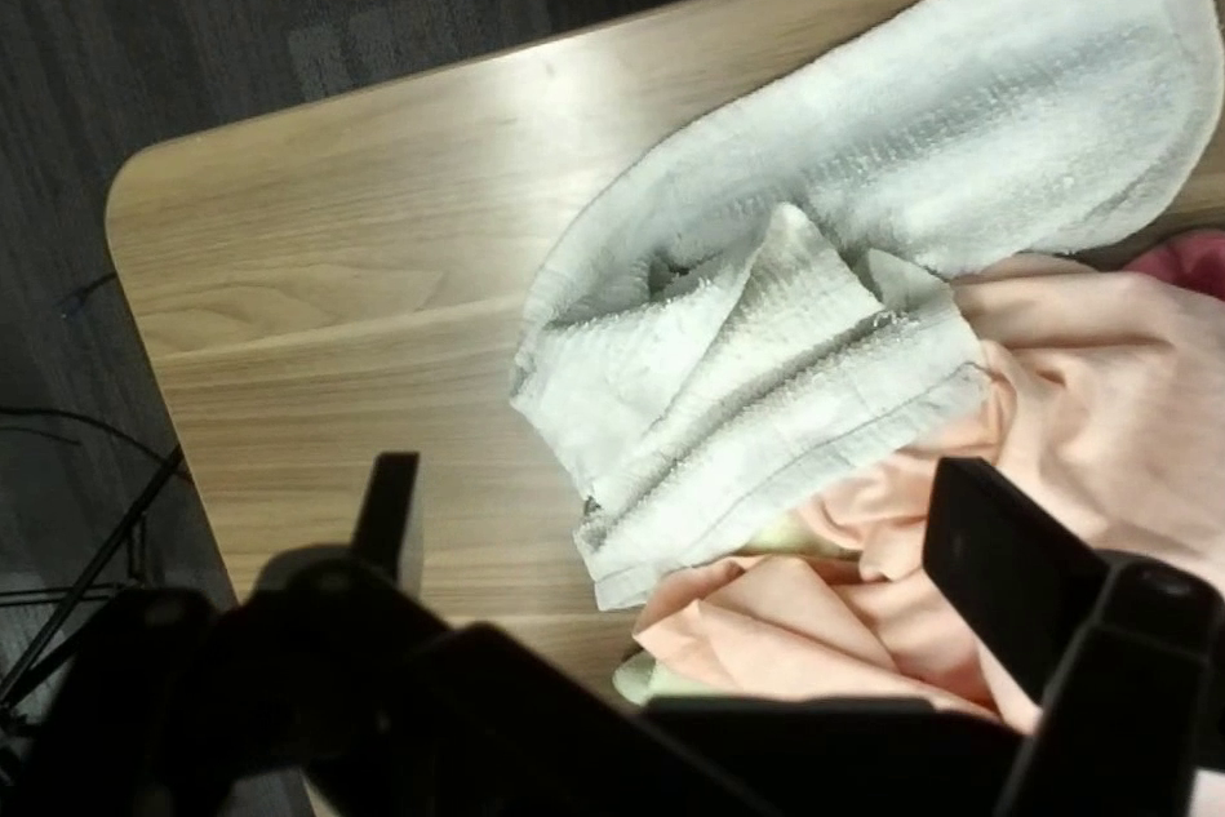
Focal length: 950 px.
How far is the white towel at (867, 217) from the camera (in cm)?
36.5
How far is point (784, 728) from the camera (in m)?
0.093
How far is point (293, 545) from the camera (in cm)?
53.2
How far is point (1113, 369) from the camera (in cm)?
32.7
